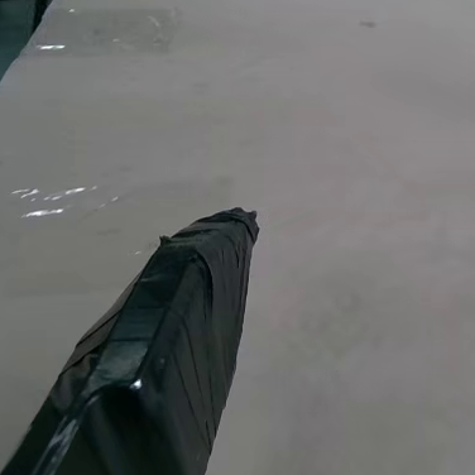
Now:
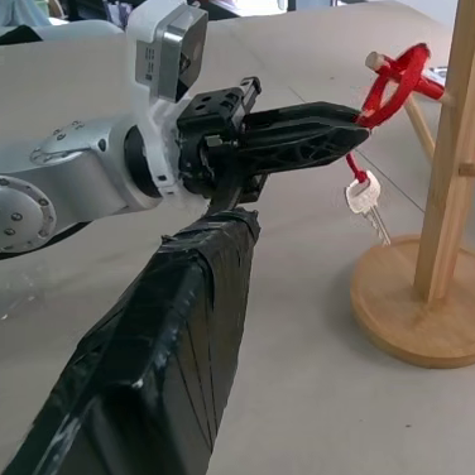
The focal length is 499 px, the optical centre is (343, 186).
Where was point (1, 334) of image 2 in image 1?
[101, 77]
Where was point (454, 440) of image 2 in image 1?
out of view
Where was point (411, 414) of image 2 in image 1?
out of view
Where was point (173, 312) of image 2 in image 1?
on the gripper
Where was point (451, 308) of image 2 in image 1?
out of view
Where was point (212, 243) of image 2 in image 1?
on the gripper
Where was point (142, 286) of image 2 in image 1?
on the gripper
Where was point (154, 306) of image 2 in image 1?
on the gripper
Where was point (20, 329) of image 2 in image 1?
[125, 76]
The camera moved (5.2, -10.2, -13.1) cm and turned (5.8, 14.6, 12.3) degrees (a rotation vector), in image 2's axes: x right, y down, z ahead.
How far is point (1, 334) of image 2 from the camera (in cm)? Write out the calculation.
Match in image 1: (101, 77)
Lens distortion: too large to triangulate
Depth ≈ 34.6 cm
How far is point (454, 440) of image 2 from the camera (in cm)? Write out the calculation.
Match in image 1: out of view, so can't triangulate
Depth ≈ 29.5 cm
